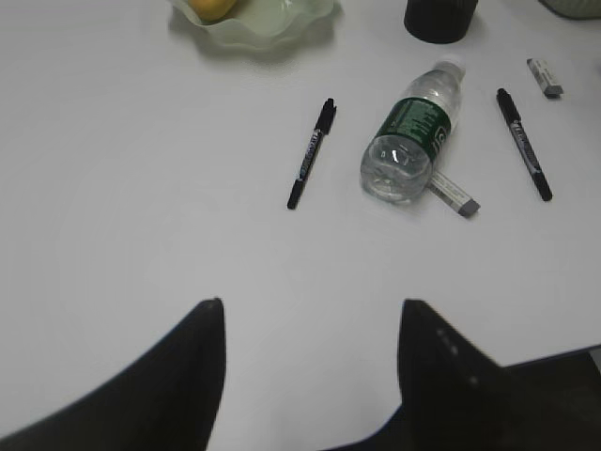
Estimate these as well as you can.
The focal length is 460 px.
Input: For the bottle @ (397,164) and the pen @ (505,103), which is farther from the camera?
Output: pen
